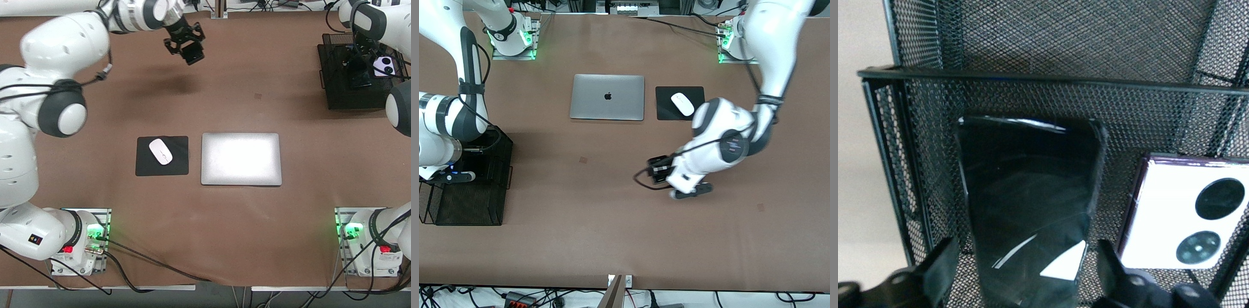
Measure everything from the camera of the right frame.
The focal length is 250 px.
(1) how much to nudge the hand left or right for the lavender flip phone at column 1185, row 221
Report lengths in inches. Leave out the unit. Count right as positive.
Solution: +3.9
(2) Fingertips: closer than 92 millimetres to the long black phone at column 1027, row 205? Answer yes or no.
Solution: Yes
